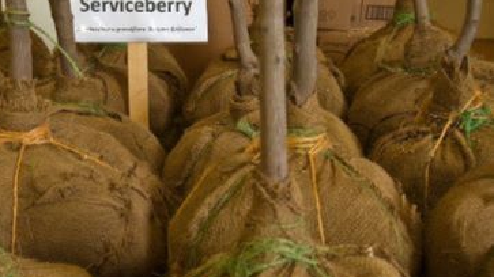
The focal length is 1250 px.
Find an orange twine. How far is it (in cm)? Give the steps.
Location: (441, 137)
Endpoints: (423, 207), (476, 91)
Apparent size = sqrt((476 - 423)**2 + (207 - 91)**2) = 128 px
True size ~ 23.2 cm
Distance = focal length * true size / apparent size = 1250 * 23.2 / 128 = 226.6 cm
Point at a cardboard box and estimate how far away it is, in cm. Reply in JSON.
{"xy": [217, 21], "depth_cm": 322.7}
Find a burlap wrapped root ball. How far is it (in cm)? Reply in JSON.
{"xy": [51, 198], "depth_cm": 207.2}
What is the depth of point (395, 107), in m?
2.555
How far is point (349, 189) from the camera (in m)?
1.993
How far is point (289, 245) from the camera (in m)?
1.729
